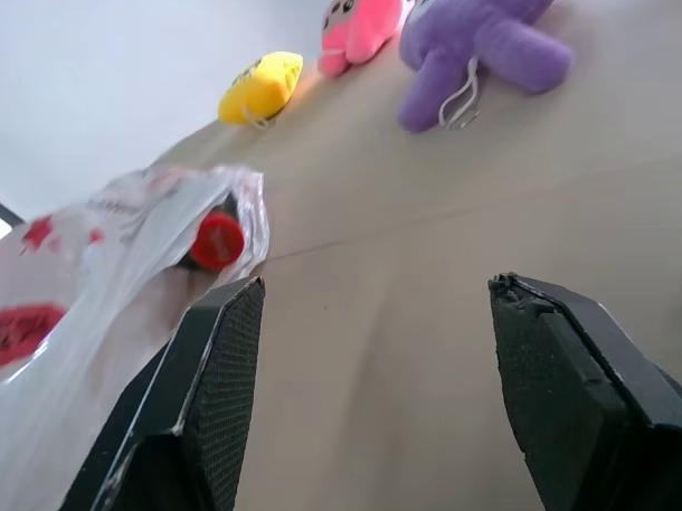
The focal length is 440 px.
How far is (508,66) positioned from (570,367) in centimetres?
17.5

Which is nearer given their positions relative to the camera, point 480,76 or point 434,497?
point 434,497

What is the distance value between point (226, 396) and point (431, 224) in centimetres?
13.2

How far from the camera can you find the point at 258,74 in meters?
0.474

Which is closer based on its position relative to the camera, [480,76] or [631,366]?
[631,366]

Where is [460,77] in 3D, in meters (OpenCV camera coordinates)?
(0.062, -0.093, 0.231)

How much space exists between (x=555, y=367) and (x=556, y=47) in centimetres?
17.0

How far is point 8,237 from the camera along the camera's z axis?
28.6 cm

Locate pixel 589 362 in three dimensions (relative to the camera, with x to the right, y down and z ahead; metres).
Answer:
(0.036, 0.016, 0.064)

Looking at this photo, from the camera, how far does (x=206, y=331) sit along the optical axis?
70 mm

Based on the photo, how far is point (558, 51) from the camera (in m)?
0.187

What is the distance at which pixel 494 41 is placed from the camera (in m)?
0.206

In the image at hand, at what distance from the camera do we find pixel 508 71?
0.202 metres

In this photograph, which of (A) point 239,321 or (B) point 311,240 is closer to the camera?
(A) point 239,321

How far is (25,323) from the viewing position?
0.248 meters

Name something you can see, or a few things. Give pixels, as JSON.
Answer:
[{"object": "bag", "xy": [59, 344]}]

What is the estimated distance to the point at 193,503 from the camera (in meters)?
0.061
